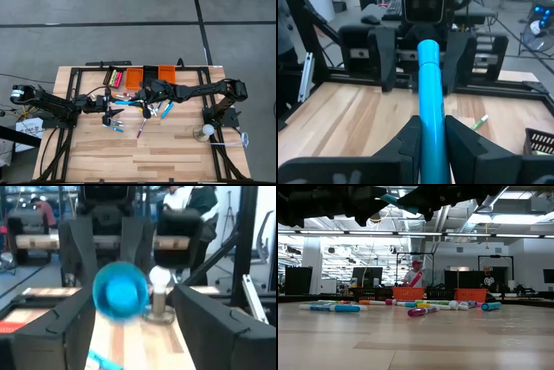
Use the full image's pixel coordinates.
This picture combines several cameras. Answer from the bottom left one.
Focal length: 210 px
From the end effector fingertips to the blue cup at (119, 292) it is 1.9 centimetres.
